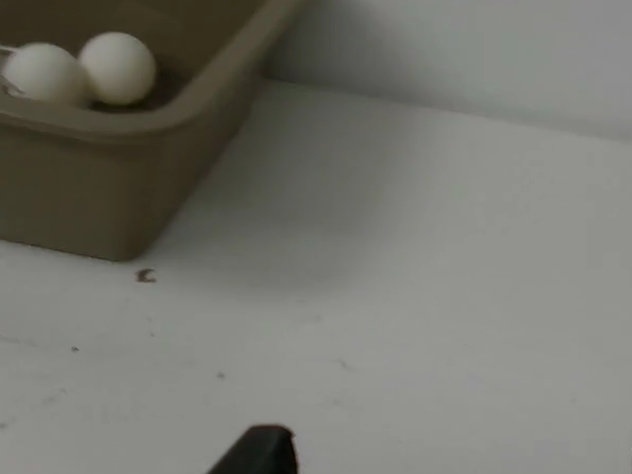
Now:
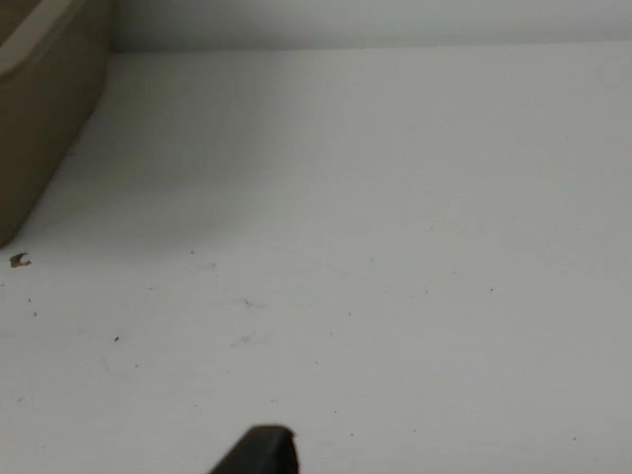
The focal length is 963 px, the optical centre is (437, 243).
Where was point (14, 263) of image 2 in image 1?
[140, 277]
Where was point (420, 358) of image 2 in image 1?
[498, 469]
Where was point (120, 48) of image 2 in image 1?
[270, 73]
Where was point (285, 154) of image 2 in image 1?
[405, 221]
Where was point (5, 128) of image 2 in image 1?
[166, 162]
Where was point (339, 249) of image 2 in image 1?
[440, 334]
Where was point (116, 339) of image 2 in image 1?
[221, 380]
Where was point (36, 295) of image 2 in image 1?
[156, 317]
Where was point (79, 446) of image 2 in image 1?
out of view
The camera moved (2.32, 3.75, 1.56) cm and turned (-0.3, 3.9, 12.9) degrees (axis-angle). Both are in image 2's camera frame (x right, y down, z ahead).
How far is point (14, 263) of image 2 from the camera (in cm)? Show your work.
Match in image 1: (140, 277)
Lens distortion: small
Corrected for the turn = (140, 277) rotated by (0.3, -3.9, -12.9) degrees = (82, 347)
Parallax in y = 347 - 263 = 84 px
Pixels from centre = 347 - 243 = 104 px
Depth = (focal length × move down - pixels from centre × move ahead) / parallax = (963 × 3.75 - 104 × 1.56) / 84 = (3611.25 - 162.24) / 84 = 3449.01 / 84 = 41.1 cm
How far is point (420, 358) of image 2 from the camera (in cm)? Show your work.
Match in image 1: (498, 469)
Lens distortion: small
Corrected for the turn = (498, 469) rotated by (0.3, -3.9, -12.9) degrees = (481, 451)
Parallax in y = 451 - 358 = 93 px
Pixels from centre = 451 - 243 = 208 px
Depth = (focal length × move down - pixels from centre × move ahead) / parallax = (963 × 3.75 - 208 × 1.56) / 93 = (3611.25 - 324.48) / 93 = 3286.77 / 93 = 35.3 cm
